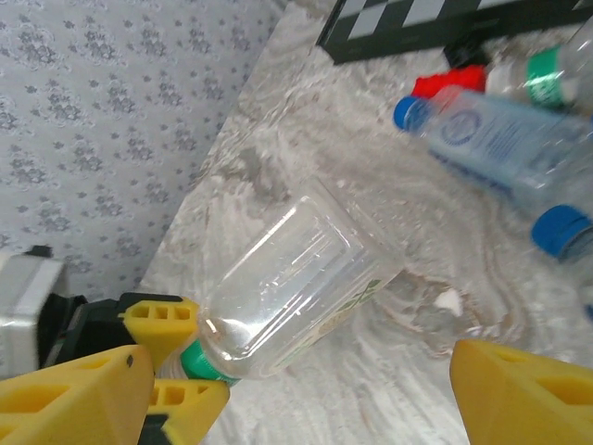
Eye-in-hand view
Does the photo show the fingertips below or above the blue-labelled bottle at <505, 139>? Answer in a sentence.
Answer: In the photo, the fingertips are below the blue-labelled bottle at <505, 139>.
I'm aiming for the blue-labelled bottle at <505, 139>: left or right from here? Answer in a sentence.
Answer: Horizontally, the blue-labelled bottle at <505, 139> is offset from the gripper to the right.
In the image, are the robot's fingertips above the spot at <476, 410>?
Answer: Yes.
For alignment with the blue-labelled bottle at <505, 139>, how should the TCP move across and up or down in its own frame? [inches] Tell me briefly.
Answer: You'd move 5.2 inches to the right and 0.9 inches up.
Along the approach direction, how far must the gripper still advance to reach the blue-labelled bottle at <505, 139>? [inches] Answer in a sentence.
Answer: The blue-labelled bottle at <505, 139> lies ahead of the gripper tips, along the gripper axis, by 6.4 inches.
